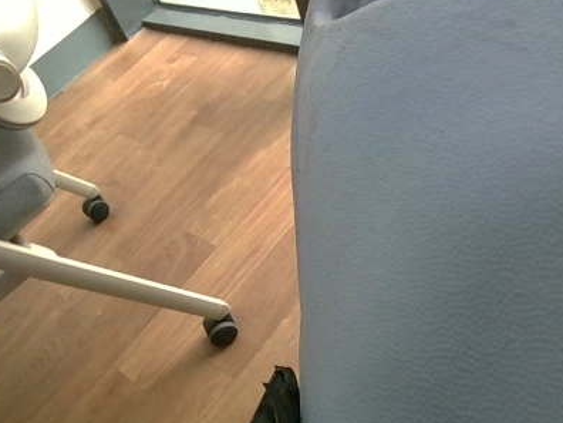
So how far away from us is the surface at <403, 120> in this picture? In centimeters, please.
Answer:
7.3cm
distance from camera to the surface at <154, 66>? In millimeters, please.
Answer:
1548mm
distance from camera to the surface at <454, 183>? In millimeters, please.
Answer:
68mm
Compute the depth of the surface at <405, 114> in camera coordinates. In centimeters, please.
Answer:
7.3cm
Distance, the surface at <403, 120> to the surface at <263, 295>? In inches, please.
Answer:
33.3in
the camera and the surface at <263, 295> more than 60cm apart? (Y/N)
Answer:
Y
